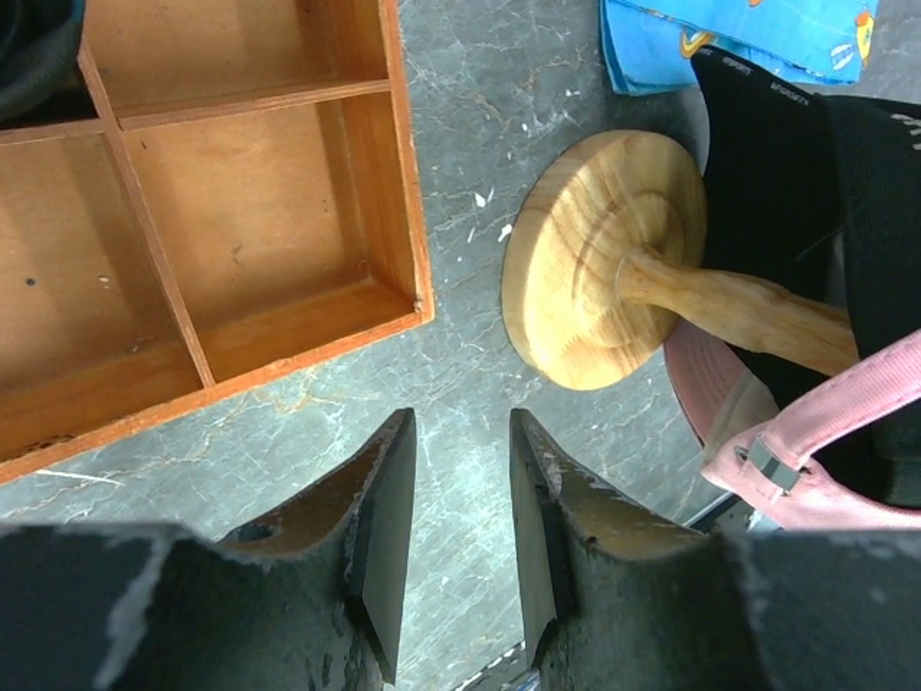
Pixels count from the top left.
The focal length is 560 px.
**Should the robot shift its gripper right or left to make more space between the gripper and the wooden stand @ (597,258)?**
left

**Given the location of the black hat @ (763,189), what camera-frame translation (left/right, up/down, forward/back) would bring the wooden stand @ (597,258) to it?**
right 0.088 m, up 0.036 m, back 0.005 m

